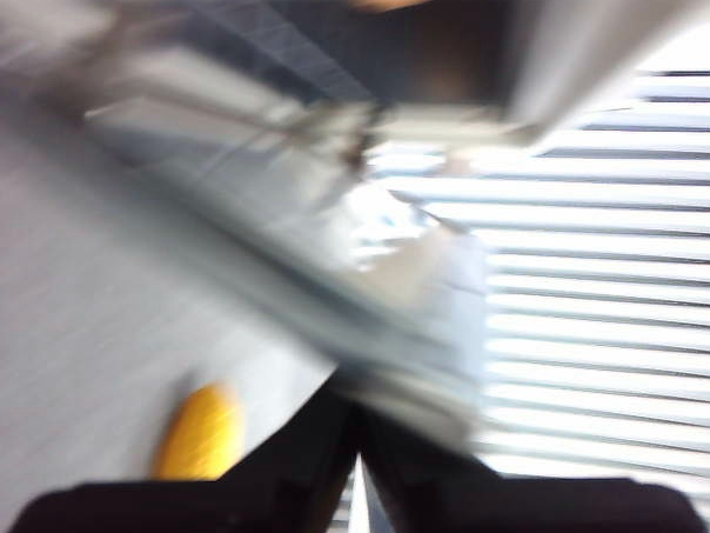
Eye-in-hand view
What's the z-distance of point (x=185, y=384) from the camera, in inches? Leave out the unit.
14.2
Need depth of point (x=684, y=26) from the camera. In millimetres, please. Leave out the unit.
182
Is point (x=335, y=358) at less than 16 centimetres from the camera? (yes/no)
Yes.
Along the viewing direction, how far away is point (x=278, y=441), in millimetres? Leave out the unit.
90
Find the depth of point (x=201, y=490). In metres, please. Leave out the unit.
0.056
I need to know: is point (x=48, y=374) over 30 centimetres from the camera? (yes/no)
No.
